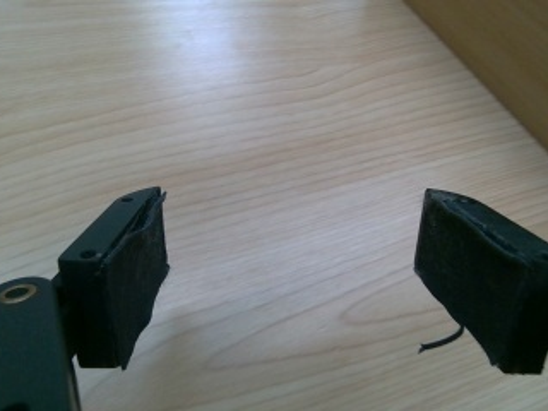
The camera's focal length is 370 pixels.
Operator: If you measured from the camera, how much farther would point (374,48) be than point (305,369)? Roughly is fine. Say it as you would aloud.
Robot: Four inches.
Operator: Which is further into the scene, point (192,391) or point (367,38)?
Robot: Point (367,38).
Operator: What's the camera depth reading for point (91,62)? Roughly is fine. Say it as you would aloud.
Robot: Seven inches.
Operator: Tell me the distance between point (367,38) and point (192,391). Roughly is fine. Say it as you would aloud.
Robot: Nine inches.
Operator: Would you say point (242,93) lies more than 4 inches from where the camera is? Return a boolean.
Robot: True
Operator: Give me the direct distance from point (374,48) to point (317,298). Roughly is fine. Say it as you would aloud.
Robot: Six inches.
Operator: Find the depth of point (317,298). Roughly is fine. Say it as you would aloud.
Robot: Five inches.
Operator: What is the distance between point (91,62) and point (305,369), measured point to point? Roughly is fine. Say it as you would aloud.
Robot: Seven inches.
